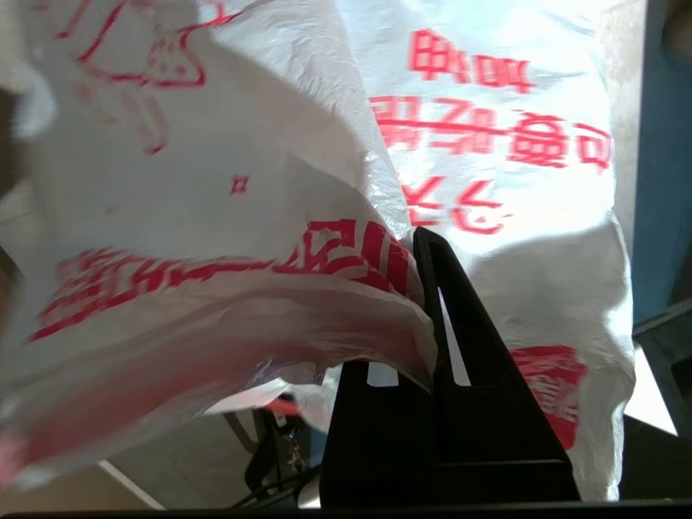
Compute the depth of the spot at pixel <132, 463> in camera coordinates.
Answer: Looks like 93.5 cm.
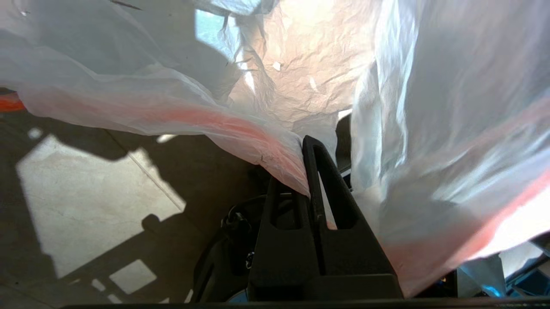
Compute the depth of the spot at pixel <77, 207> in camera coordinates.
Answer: Looks like 46.6 cm.
